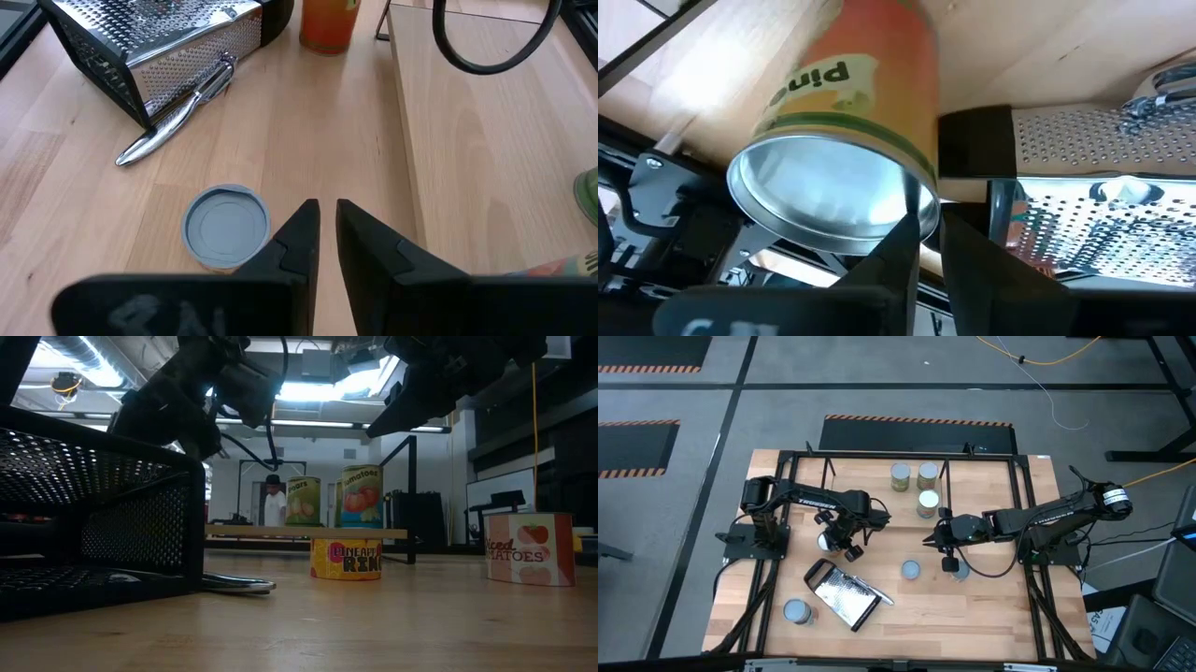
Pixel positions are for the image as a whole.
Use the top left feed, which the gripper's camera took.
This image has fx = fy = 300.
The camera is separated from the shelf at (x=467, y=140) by 26.8 cm.
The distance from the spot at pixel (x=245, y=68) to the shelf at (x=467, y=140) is 24.5 cm.
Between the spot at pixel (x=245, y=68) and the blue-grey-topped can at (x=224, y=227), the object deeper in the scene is the spot at pixel (x=245, y=68).
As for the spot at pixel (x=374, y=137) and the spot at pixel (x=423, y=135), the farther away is the spot at pixel (x=374, y=137).
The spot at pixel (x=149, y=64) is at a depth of 25.5 cm.
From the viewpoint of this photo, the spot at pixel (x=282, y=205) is 27.1 cm away.
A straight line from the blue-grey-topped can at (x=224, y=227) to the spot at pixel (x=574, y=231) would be 26.8 cm long.
